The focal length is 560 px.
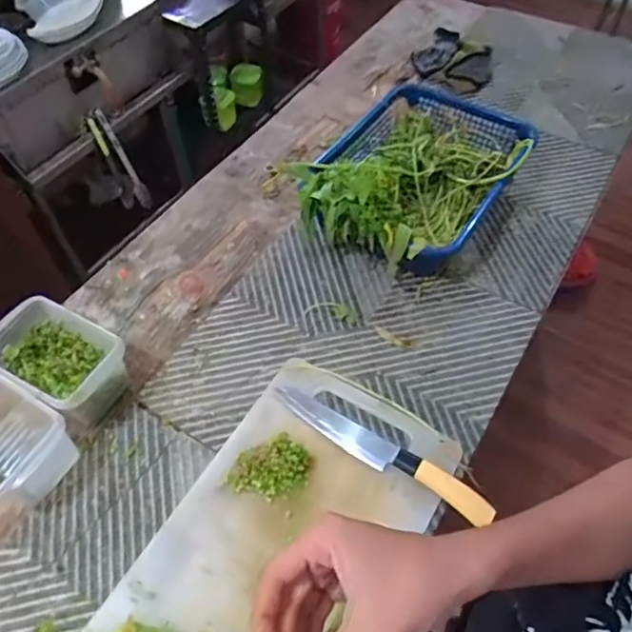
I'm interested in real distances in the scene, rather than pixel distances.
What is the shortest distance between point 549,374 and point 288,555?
5.645ft

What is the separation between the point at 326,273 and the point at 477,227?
245 mm

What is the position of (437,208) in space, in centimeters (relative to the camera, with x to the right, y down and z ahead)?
(18.5, -16.3, 85.1)

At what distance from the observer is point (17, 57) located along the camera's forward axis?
125.6cm

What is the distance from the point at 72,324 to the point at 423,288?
476 millimetres

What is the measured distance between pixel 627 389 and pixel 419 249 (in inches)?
57.48

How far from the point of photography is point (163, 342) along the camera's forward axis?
772 millimetres

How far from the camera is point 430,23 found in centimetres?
139.5

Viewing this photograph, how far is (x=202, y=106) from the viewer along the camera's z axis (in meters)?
1.65

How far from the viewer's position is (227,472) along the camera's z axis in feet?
2.12

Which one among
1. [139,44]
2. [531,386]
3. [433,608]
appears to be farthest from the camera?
[531,386]

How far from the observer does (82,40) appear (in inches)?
53.02

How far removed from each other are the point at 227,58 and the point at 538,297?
53.08 inches

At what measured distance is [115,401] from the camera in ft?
2.35

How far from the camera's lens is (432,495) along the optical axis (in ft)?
2.05

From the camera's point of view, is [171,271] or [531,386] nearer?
[171,271]

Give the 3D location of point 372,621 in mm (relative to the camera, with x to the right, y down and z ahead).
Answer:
(32, 173, 316)

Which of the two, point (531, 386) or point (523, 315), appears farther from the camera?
point (531, 386)

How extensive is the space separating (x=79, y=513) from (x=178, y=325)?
272 mm

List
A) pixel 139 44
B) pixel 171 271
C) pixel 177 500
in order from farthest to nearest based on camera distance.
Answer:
pixel 139 44 > pixel 171 271 > pixel 177 500

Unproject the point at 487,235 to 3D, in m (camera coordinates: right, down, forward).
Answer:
(0.266, -0.124, 0.861)

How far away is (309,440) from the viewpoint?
67.0 cm
